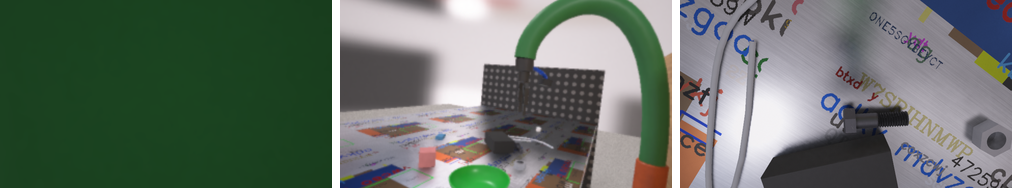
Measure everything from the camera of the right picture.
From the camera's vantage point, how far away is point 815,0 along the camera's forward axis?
22.3 centimetres

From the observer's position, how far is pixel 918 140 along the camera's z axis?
0.841 ft

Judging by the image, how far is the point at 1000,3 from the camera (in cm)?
22.6

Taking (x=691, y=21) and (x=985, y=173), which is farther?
(x=985, y=173)

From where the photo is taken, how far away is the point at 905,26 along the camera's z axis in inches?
9.03

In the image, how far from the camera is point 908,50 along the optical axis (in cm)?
23.4

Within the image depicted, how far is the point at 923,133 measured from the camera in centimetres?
25.5

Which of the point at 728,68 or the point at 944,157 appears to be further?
the point at 944,157

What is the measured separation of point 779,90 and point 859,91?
84mm

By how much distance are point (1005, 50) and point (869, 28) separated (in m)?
0.142

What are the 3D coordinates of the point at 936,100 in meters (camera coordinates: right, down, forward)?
(0.098, 0.007, 0.247)

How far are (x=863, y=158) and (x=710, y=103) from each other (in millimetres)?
166

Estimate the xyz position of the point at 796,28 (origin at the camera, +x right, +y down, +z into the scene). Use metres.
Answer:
(-0.049, -0.066, 0.228)

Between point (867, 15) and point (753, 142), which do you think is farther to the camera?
point (753, 142)

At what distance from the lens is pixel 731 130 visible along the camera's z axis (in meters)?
0.251

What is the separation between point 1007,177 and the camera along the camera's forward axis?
0.268 m

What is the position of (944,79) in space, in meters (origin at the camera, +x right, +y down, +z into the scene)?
(0.104, -0.015, 0.242)

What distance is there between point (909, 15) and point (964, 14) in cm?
5.5

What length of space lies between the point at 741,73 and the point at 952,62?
220 millimetres

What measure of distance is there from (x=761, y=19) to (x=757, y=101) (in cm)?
8.4

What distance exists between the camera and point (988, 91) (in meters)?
0.245
